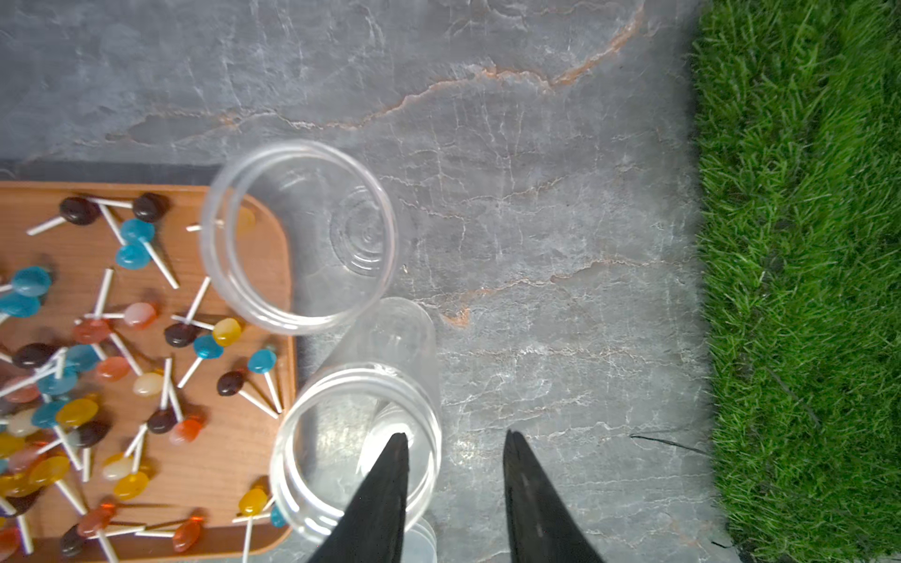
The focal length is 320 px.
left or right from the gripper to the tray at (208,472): Left.
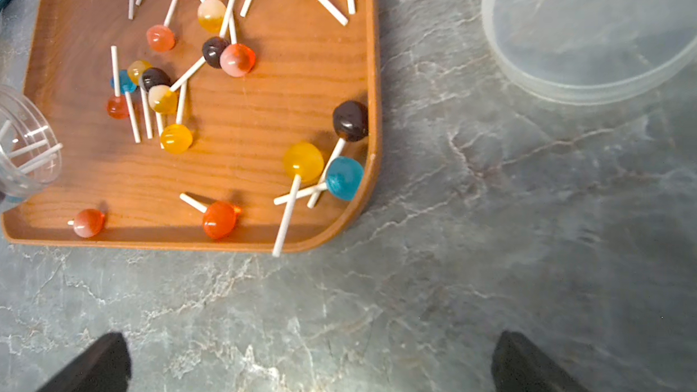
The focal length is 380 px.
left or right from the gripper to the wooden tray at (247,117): Left.
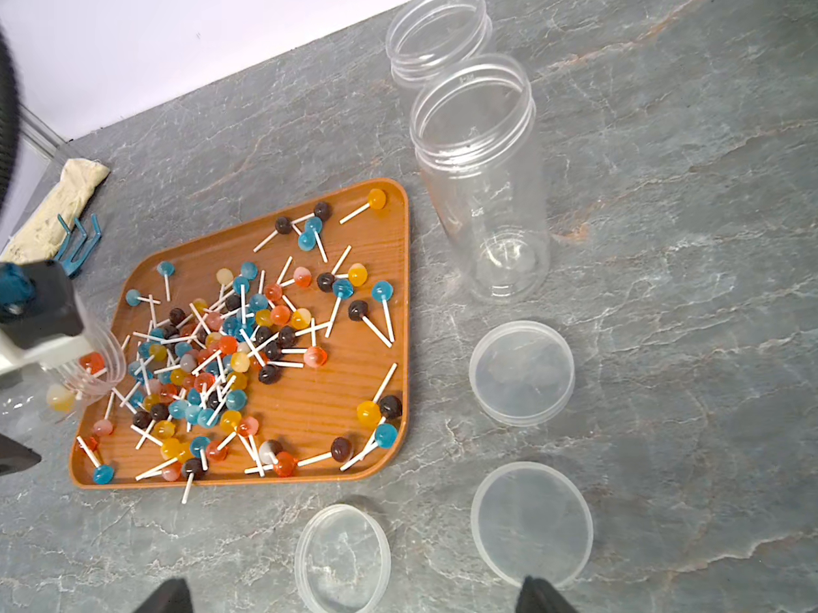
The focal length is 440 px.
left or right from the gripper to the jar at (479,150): Right.
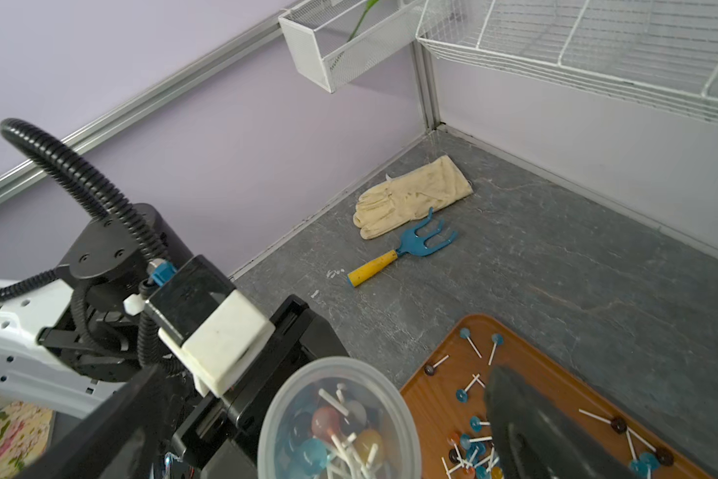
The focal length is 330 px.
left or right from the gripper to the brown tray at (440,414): Right.
